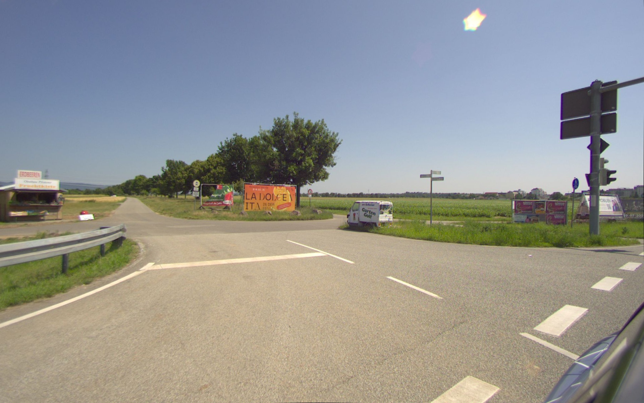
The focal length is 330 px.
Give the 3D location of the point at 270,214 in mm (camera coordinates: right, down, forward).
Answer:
(-4236, 1457, 29580)

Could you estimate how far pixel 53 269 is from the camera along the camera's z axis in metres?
6.76

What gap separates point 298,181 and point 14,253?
35180mm

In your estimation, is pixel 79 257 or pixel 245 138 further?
pixel 245 138

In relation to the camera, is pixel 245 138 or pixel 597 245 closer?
pixel 597 245

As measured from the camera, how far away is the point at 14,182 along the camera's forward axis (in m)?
22.7

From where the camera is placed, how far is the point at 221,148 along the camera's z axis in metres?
60.4

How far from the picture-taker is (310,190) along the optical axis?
38001 millimetres

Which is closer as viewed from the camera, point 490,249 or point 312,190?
point 490,249

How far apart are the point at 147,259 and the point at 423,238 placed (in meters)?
10.2

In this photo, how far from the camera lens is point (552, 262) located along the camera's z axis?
27.4 feet

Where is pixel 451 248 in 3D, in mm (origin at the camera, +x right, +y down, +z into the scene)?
(4342, 1575, 10826)

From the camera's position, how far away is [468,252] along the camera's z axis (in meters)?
9.85

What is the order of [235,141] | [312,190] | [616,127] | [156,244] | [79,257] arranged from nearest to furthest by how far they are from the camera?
[79,257] < [156,244] < [616,127] < [312,190] < [235,141]

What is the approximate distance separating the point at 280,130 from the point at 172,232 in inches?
1031

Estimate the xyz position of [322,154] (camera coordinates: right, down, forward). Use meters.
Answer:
(0.59, -4.80, 38.59)

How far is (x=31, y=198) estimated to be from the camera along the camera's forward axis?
79.5 feet

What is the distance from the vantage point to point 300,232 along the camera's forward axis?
50.5ft

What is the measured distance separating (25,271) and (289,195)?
26.6 metres

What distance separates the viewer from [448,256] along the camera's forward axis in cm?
917

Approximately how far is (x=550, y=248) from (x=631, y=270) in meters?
3.88

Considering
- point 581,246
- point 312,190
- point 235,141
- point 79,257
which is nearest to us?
point 79,257

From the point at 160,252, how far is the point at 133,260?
3.74 feet
